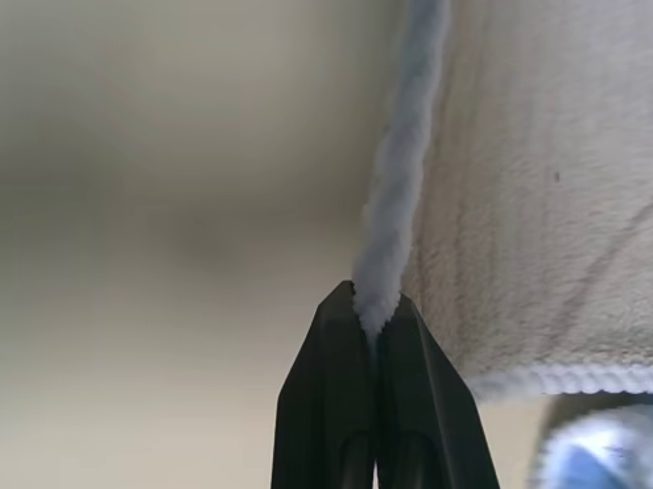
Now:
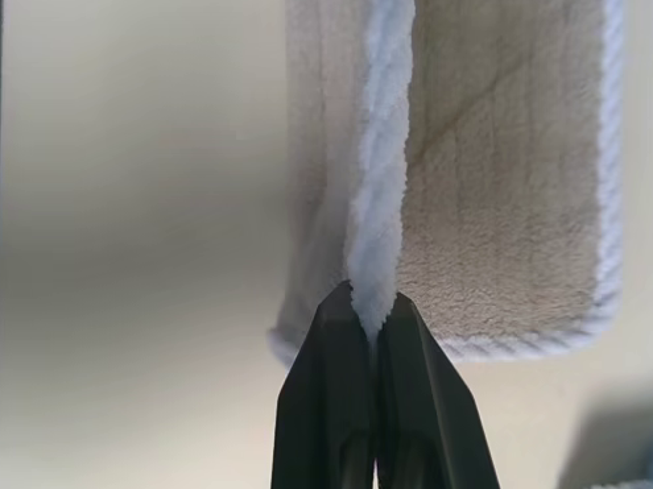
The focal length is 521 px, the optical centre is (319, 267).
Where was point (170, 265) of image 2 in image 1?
[169, 163]
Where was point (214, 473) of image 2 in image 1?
[200, 399]
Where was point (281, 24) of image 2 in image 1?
out of view
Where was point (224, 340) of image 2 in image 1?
[224, 253]
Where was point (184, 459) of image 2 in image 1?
[167, 382]
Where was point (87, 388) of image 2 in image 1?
[60, 297]
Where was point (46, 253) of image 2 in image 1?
[19, 135]
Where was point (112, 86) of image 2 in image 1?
out of view
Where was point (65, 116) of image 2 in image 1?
out of view
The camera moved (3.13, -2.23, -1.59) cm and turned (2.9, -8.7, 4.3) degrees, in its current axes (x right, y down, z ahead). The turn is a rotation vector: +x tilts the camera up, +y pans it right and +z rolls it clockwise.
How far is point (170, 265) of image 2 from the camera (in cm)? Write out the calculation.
Match in image 1: (169, 163)
Lens distortion: small
With the camera's turn undone = (169, 163) rotated by (-2.9, 8.7, -4.3) degrees = (246, 201)
Shift in x = 246 − 170 = 76 px
Pixels from centre = 246 − 319 = -73 px
Depth = (focal length × move right − pixels from centre × move ahead) ÷ shift = (521 × 3.13 − (-73) × (-1.59)) ÷ 76 = (1630.73 − 116.07) ÷ 76 = 1514.66 ÷ 76 = 19.9 cm
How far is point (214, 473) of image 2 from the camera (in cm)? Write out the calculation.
Match in image 1: (200, 399)
Lens distortion: small
With the camera's turn undone = (200, 399) rotated by (-2.9, 8.7, -4.3) degrees = (291, 430)
Shift in x = 291 − 214 = 77 px
Pixels from centre = 291 − 319 = -28 px
Depth = (focal length × move right − pixels from centre × move ahead) ÷ shift = (521 × 3.13 − (-28) × (-1.59)) ÷ 77 = (1630.73 − 44.52) ÷ 77 = 1586.21 ÷ 77 = 20.6 cm
